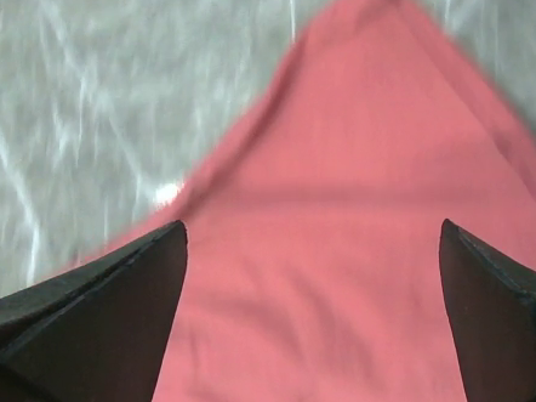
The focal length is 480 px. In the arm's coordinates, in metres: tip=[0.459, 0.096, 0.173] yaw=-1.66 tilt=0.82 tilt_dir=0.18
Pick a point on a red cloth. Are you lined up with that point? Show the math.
Red cloth: at (311, 357)
Spot straight below the gripper: (392, 183)
Gap right in the image: about -0.055 m
Gap up in the image: about -0.122 m
Image right, in the arm's axes = (cos(yaw), sin(yaw)) = (cos(-1.66), sin(-1.66)) = (-0.089, -0.996)
Image up, in the arm's axes = (-sin(yaw), cos(yaw)) = (0.996, -0.089)
Move = gap right * image right + gap up * image up = -0.055 * (-0.089, -0.996) + (-0.122) * (0.996, -0.089) = (-0.117, 0.066) m
New position = tip + move = (0.459, 0.096) + (-0.117, 0.066) = (0.342, 0.162) m
Length of the move = sqrt((-0.117)^2 + 0.066^2) = 0.134 m
Lined up (within 0.02 m)? 0.134 >= 0.02, so no
